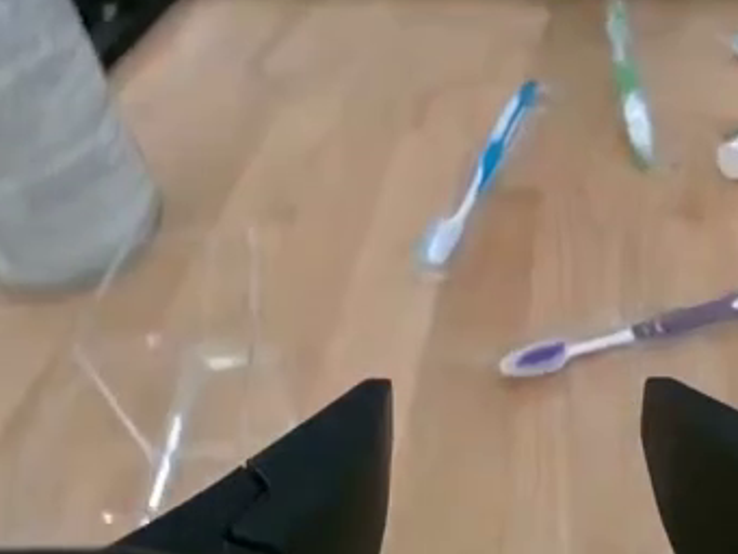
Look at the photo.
please estimate depth for pixel [327, 533]
Measure in mm. Write numbers in words. seventy-two millimetres
Next: pixel [379, 193] or pixel [529, 390], which is closer to the camera? pixel [529, 390]
Which is at a greater distance from the camera, pixel [533, 191] or pixel [615, 81]? pixel [615, 81]
How far are pixel [615, 81] and pixel [533, 191] from each other? Measure in mm. Write numbers in words. one hundred thirty-five millimetres
Does the gap between the lens and pixel [420, 498] exceed 500 millimetres? Reply YES or NO. NO
